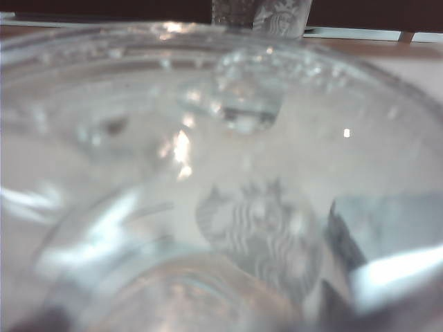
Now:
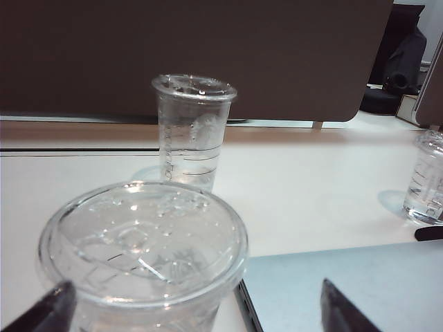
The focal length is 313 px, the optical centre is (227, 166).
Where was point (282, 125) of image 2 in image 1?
[359, 37]
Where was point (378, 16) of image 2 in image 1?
out of view
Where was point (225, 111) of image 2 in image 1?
out of view
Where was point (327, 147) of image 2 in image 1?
[421, 64]
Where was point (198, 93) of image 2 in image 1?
out of view
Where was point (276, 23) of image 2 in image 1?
out of view
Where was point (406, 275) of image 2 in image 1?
out of view
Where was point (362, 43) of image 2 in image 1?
out of view
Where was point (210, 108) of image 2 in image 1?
out of view
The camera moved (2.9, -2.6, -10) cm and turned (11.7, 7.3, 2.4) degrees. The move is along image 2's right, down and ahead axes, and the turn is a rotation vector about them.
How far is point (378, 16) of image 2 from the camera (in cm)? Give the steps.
In image 1: out of view, so can't triangulate
Depth: about 66.4 cm
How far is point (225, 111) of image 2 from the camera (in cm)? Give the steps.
In image 1: out of view, so can't triangulate
Depth: about 35.0 cm
